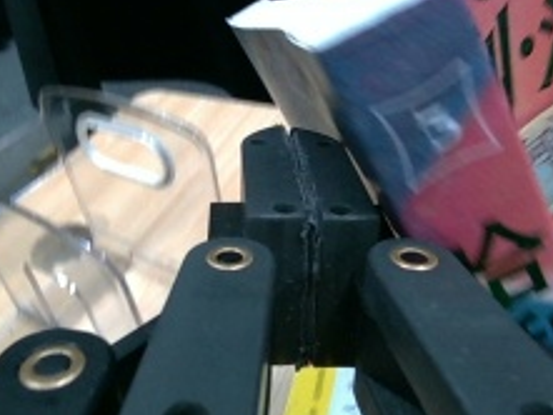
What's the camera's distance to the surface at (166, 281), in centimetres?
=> About 40.3 centimetres.
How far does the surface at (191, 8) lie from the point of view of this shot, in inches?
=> Roughly 52.9 inches.
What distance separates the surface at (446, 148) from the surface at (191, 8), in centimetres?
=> My estimate is 135.9 centimetres.
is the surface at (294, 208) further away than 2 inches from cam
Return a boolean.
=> true
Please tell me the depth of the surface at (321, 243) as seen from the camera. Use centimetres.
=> That's 8.4 centimetres.
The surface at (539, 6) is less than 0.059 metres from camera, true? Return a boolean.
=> false
